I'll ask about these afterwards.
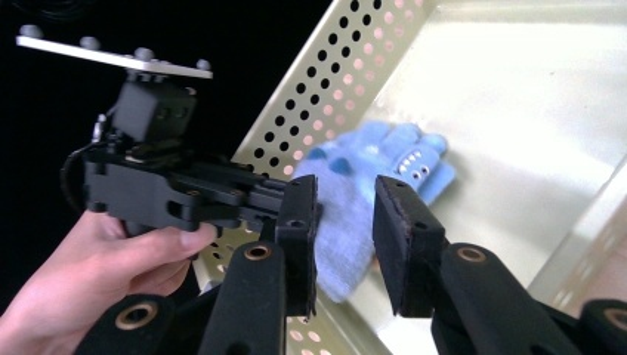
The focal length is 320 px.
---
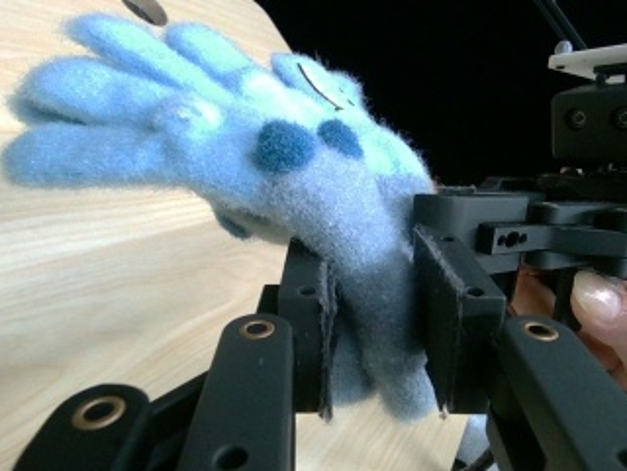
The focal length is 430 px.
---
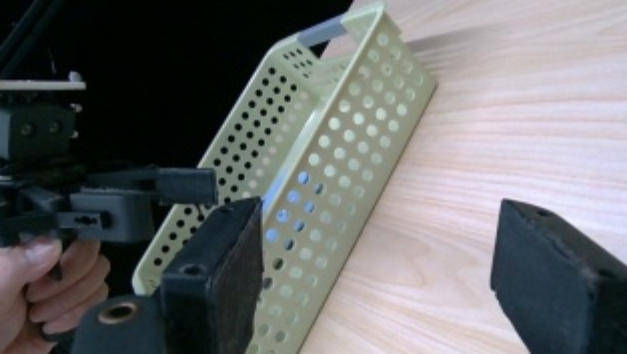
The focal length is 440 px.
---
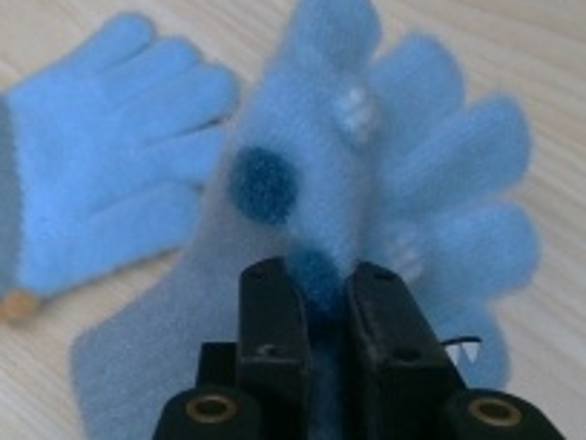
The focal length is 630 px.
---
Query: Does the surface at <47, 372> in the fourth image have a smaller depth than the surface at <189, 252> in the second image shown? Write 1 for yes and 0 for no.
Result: 1
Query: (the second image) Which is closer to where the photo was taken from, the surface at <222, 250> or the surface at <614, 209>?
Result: the surface at <614, 209>
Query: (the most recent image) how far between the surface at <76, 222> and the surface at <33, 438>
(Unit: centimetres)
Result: 6.9 centimeters
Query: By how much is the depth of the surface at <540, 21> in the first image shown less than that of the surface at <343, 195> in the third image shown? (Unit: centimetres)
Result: 11.3 centimeters
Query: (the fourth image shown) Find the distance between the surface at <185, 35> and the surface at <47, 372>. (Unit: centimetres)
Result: 12.9 centimeters
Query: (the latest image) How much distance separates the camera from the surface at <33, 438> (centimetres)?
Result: 18.5 centimeters
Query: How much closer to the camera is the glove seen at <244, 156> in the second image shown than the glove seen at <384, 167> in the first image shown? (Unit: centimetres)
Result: 10.4 centimeters
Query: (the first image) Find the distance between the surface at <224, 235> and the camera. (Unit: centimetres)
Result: 25.6 centimeters
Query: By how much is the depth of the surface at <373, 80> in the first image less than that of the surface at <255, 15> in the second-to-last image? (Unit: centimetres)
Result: 77.8 centimeters
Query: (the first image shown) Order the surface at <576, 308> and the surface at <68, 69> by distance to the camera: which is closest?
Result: the surface at <576, 308>
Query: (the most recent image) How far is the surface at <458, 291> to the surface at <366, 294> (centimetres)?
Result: 3.9 centimeters
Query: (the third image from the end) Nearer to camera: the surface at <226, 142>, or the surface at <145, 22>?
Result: the surface at <226, 142>
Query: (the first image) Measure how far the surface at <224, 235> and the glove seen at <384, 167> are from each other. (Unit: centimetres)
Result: 14.1 centimeters
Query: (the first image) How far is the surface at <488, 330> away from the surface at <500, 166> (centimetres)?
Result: 17.5 centimeters
